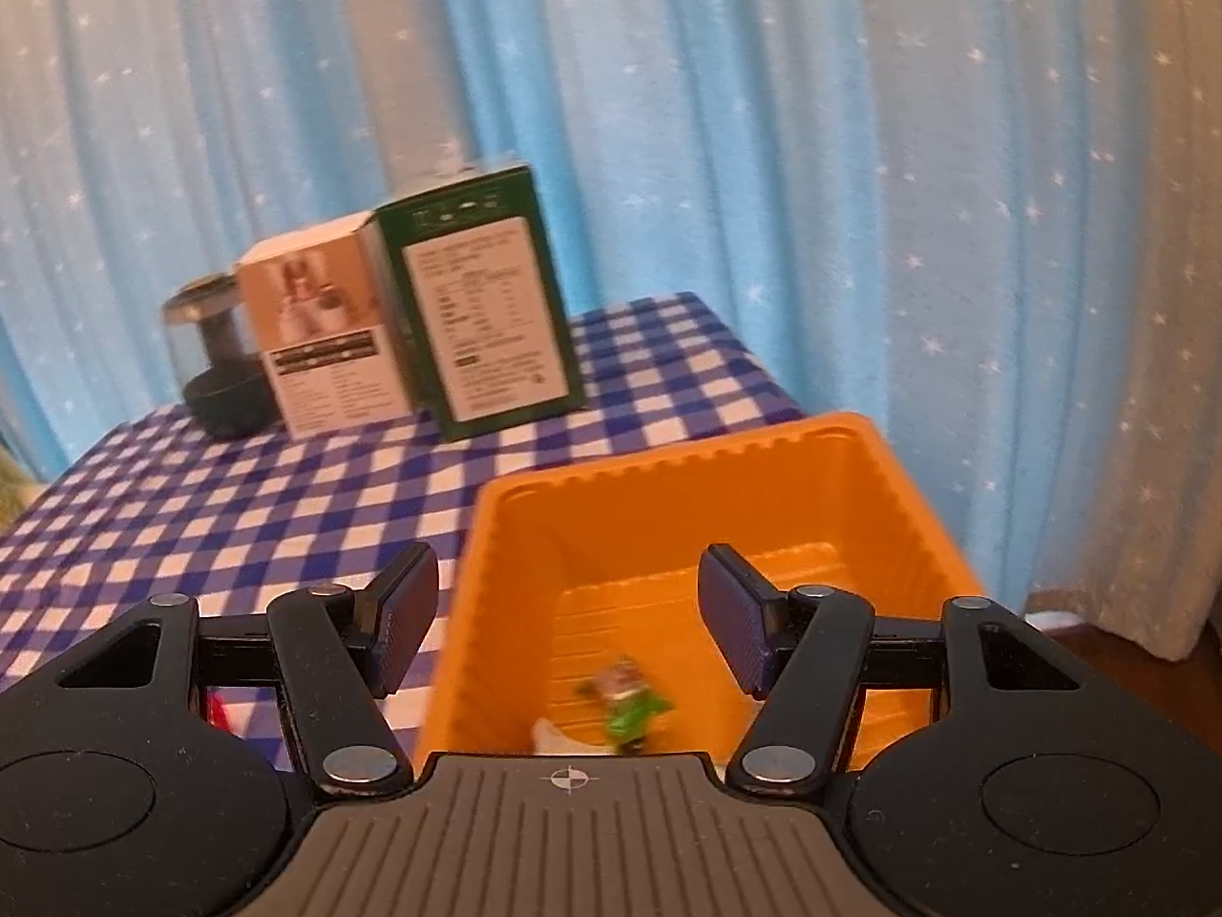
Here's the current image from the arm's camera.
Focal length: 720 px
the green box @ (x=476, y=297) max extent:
20 cm.
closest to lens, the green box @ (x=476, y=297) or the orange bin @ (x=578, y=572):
The orange bin.
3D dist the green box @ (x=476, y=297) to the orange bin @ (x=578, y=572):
24 cm.
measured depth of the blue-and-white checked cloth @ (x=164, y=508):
58 cm.
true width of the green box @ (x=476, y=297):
13 cm.
